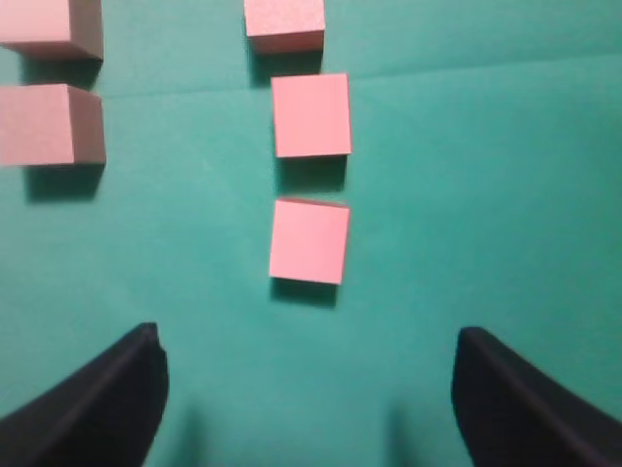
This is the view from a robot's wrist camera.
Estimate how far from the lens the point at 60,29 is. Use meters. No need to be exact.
0.18
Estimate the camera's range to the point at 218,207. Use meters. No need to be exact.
0.21
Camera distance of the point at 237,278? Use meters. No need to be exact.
0.22
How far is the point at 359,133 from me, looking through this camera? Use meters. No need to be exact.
0.21
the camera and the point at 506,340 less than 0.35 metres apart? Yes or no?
yes
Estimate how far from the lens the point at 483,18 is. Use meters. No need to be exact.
0.20
